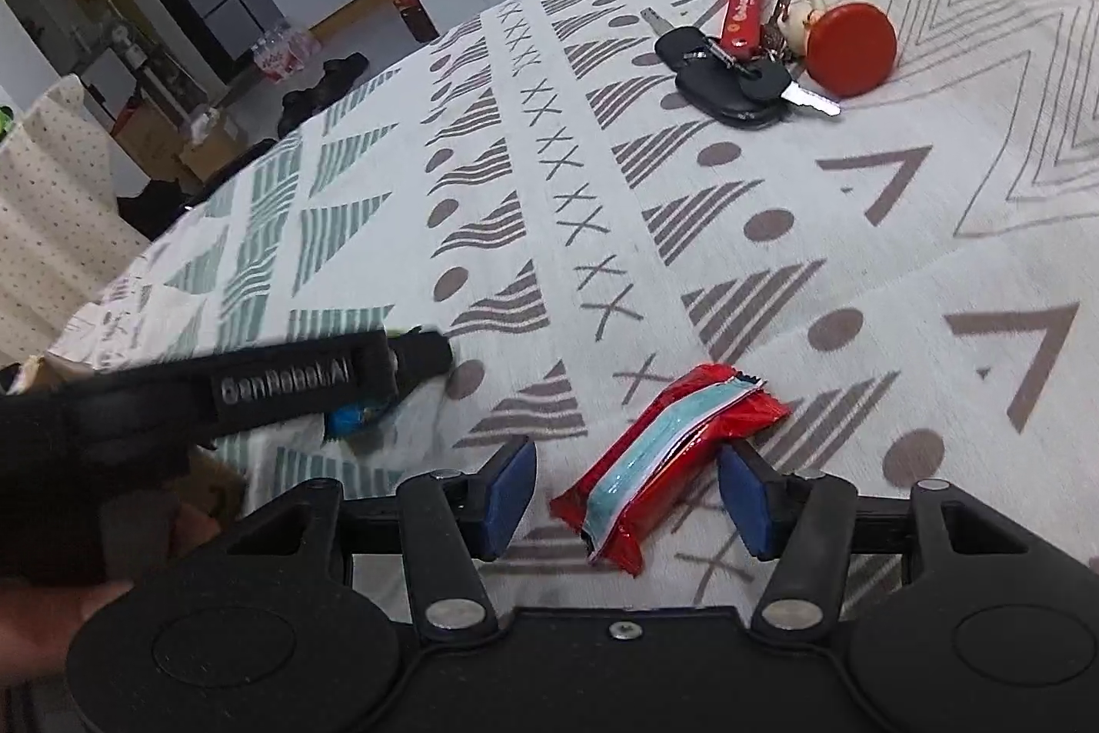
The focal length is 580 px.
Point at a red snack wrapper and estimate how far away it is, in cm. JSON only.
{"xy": [670, 470], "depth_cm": 14.0}
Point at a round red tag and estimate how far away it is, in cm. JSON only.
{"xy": [851, 46], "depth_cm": 20.3}
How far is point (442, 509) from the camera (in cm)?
8.1
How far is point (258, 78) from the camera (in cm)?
222.8
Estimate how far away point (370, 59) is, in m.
1.69
